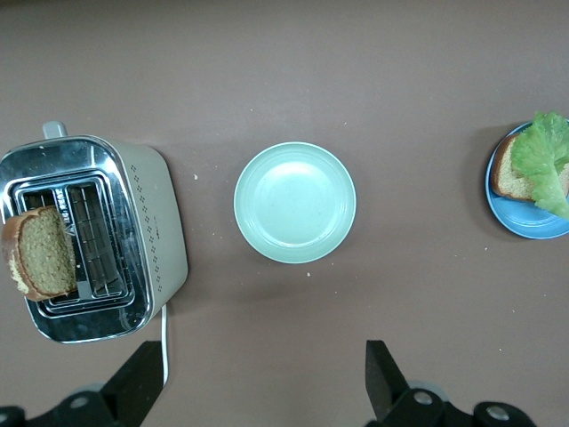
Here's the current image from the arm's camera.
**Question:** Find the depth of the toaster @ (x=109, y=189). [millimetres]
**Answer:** 398 mm

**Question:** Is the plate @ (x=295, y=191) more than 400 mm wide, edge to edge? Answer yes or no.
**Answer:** no

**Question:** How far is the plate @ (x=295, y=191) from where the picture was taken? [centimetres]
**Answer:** 57.7 cm

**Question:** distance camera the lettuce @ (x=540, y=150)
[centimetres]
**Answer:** 52.2 cm

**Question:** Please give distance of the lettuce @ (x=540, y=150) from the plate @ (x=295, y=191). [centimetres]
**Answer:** 38.2 cm

